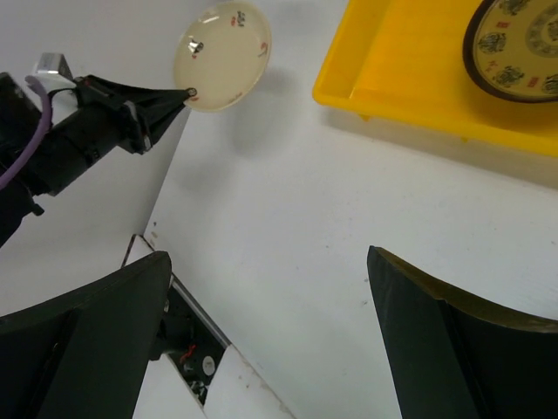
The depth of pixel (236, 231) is 57.5 centimetres.
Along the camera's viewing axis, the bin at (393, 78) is 42.5 centimetres out.
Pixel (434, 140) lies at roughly 38.1 centimetres from the camera.
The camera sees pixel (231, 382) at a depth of 52.4 centimetres.
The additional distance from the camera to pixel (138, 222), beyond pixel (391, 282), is 68.9 centimetres.
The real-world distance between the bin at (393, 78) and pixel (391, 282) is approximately 37.6 centimetres.
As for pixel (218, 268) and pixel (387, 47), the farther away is pixel (218, 268).
